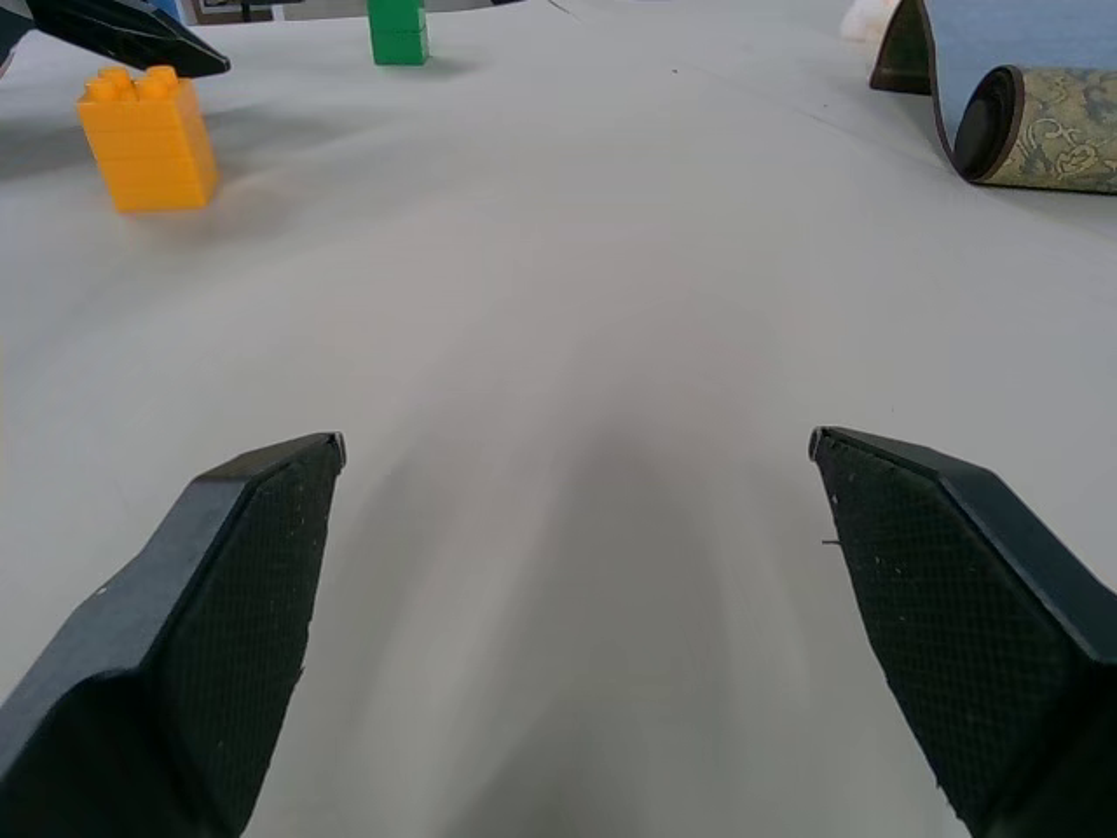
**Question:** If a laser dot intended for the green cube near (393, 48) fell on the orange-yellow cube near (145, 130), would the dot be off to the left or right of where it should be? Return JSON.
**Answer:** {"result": "left"}

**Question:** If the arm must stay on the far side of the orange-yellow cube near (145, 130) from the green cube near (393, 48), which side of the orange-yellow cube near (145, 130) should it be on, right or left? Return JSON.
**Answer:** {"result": "left"}

